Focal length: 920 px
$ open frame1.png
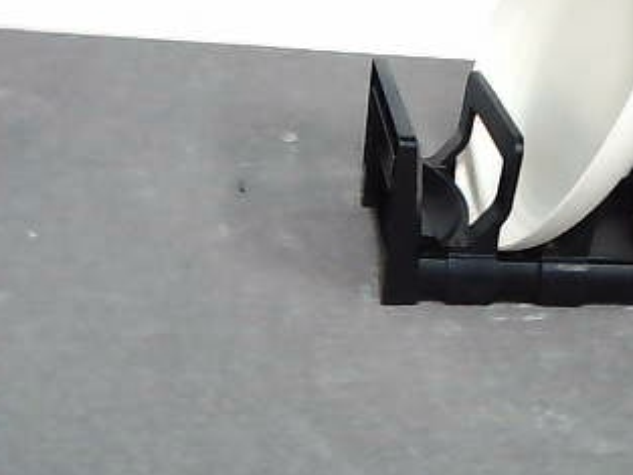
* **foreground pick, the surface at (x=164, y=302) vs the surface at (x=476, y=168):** the surface at (x=164, y=302)
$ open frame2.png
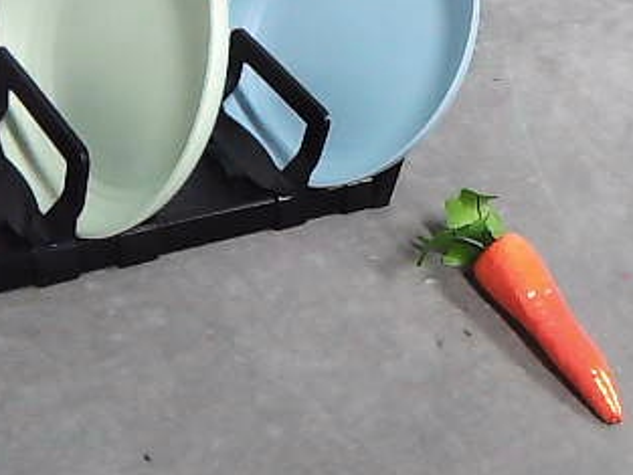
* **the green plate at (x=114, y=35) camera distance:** 55 centimeters
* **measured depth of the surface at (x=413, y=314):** 55 centimeters
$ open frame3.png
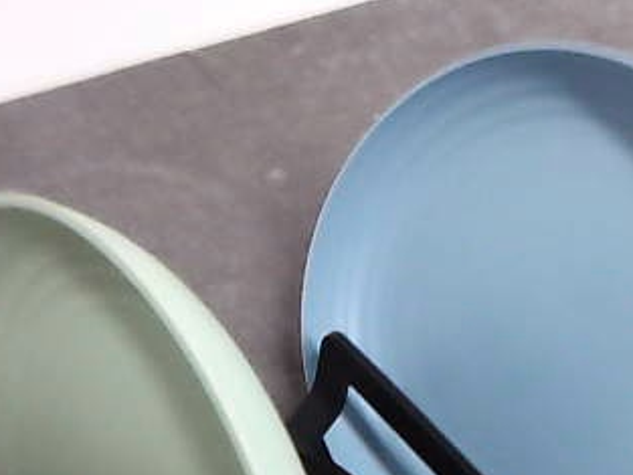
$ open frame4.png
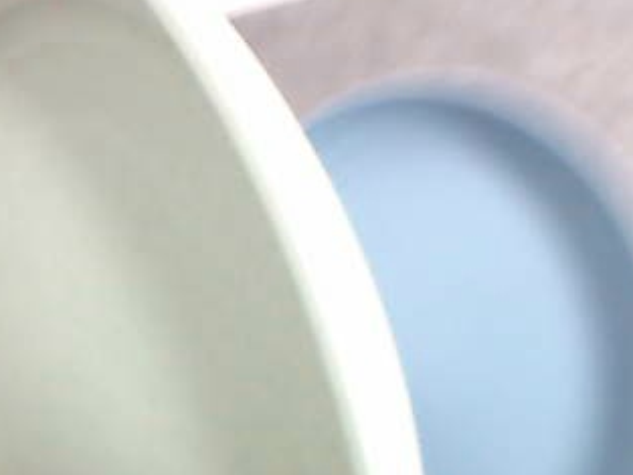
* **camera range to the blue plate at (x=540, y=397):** 31 centimeters
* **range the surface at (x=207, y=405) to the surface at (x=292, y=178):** 8 centimeters
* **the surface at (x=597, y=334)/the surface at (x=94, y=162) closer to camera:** the surface at (x=94, y=162)
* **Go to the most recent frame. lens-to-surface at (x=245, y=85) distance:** 10 centimeters
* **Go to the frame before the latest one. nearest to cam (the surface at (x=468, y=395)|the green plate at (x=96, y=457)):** the green plate at (x=96, y=457)
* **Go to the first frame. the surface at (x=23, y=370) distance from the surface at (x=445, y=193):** 21 centimeters
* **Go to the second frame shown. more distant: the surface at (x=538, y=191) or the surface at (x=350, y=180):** the surface at (x=538, y=191)
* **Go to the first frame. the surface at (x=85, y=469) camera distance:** 31 centimeters
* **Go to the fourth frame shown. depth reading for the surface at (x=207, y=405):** 17 centimeters
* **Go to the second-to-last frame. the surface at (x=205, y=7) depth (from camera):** 62 centimeters
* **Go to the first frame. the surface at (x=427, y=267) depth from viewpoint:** 42 centimeters
